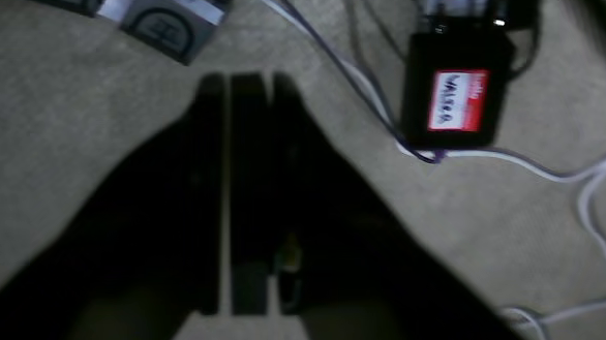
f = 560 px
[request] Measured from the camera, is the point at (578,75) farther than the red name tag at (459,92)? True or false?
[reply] true
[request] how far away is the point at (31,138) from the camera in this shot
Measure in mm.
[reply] roughly 698 mm
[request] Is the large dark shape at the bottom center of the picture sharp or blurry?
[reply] Blurry
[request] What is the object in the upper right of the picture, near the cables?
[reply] A black box-shaped device with a red and white label
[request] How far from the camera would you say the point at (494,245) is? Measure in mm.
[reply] roughly 922 mm
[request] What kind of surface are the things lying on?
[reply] They are on a plain, grayish-brown surface.
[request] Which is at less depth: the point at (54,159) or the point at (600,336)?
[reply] the point at (54,159)
